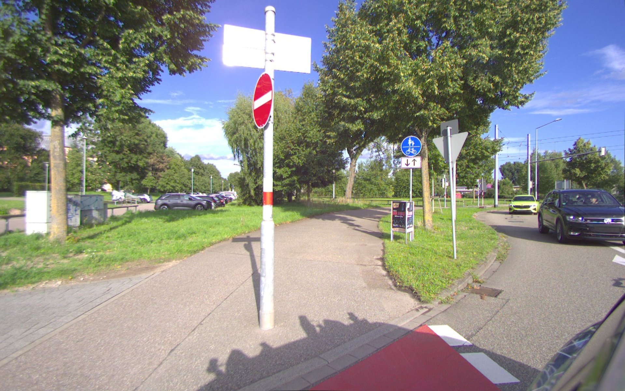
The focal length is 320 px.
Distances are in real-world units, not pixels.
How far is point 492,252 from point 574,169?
50276 millimetres

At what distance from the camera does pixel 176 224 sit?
12.2 meters

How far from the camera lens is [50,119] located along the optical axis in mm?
7760

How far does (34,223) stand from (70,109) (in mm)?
4159

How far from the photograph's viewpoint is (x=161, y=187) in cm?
6900

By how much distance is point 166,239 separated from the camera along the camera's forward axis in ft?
30.0

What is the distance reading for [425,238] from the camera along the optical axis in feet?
33.1

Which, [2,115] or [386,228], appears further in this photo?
[386,228]

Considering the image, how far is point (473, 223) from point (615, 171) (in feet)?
185

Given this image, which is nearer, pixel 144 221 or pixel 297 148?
pixel 144 221

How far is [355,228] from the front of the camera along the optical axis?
12855 millimetres

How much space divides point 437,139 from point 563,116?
4080 cm

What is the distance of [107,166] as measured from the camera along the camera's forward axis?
66.3 meters

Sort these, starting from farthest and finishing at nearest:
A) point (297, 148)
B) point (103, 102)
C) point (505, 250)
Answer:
point (297, 148)
point (505, 250)
point (103, 102)

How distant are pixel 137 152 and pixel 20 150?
19.0 m

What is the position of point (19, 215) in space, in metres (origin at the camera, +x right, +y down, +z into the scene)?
(-11.07, 0.87, 12.38)

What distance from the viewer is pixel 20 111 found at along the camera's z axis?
26.4 feet

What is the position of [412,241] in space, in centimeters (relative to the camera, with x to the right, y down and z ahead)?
(302, 139, 935)

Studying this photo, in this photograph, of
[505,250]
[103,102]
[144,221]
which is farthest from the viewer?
[144,221]

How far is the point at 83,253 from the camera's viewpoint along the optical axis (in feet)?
21.5

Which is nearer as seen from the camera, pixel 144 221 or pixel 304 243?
pixel 304 243

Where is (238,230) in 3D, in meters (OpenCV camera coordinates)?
(-2.37, 1.27, 11.00)

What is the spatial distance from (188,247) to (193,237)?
6.23 feet
